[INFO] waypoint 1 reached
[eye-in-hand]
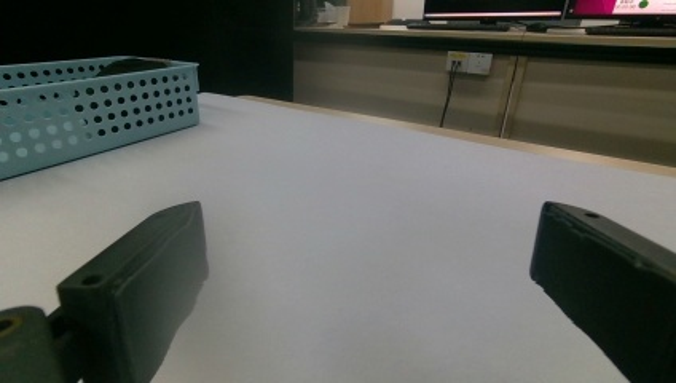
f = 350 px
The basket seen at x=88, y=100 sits 14.5 inches from the camera.
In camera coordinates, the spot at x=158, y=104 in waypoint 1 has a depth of 17.3 inches.
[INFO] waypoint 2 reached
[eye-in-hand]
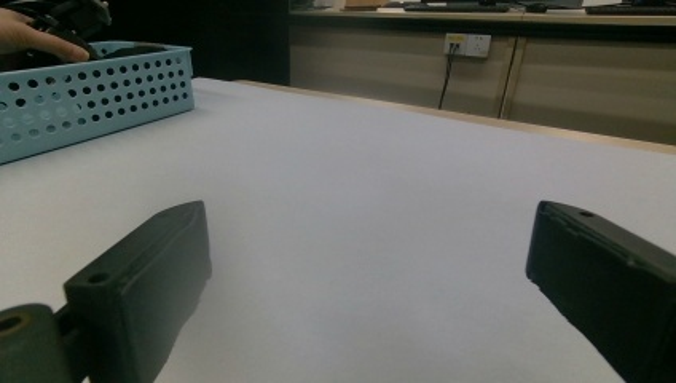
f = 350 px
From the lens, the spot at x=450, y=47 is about 53.6 inches away.
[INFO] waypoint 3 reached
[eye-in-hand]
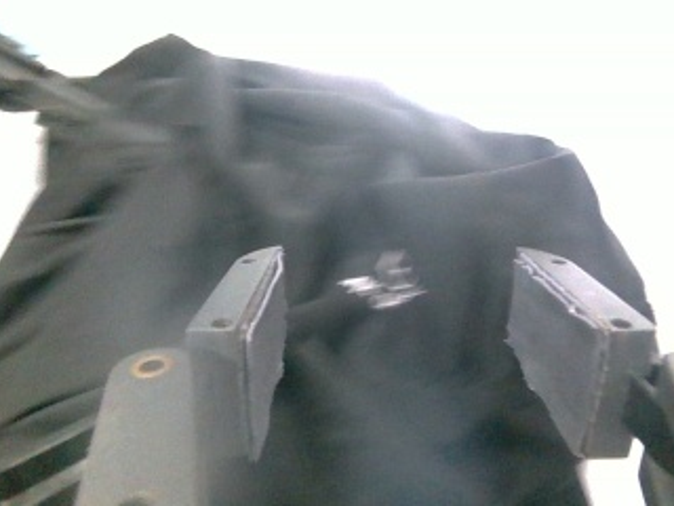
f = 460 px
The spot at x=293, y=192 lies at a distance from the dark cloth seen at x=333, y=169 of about 0.8 inches.
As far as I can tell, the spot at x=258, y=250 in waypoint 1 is 9.5 inches from the camera.
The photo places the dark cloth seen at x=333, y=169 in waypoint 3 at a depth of 8.3 inches.
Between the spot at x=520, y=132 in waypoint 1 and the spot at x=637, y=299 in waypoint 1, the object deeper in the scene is the spot at x=520, y=132 in waypoint 1.
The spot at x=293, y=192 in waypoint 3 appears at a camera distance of 8.2 inches.
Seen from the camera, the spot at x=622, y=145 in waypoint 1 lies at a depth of 48.7 inches.
